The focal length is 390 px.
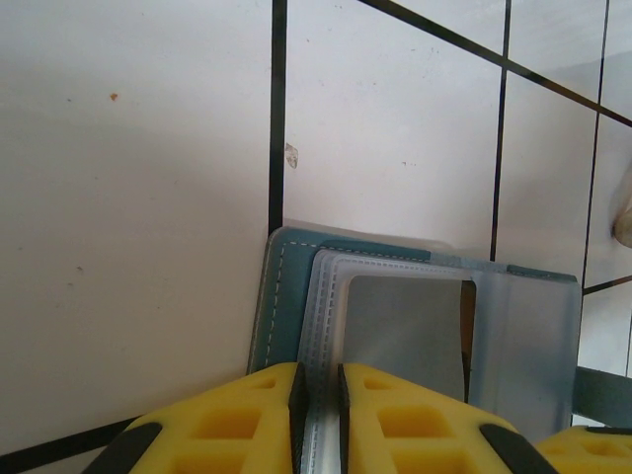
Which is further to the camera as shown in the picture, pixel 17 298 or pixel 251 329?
pixel 251 329

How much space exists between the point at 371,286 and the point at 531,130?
0.373ft

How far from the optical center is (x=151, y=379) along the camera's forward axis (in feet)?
0.255

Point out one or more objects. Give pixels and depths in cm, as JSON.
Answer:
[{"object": "grey card", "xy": [405, 321], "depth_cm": 11.2}]

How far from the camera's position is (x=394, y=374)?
111 millimetres

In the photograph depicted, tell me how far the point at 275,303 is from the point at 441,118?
0.082 m

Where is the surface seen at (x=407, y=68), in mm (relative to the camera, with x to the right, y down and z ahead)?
(27, -50, 114)

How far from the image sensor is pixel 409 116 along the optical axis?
0.117 metres

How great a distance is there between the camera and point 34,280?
0.212ft

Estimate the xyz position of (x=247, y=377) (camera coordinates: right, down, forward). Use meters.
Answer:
(-0.014, 0.029, 0.081)

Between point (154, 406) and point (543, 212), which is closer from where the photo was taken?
point (154, 406)

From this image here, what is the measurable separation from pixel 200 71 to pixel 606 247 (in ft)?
0.838

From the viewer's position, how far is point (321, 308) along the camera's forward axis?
0.093 metres

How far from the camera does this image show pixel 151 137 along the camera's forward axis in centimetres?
7.4

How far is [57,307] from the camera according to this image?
0.067m

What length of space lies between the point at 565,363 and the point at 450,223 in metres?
0.102

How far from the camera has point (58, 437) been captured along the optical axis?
69mm
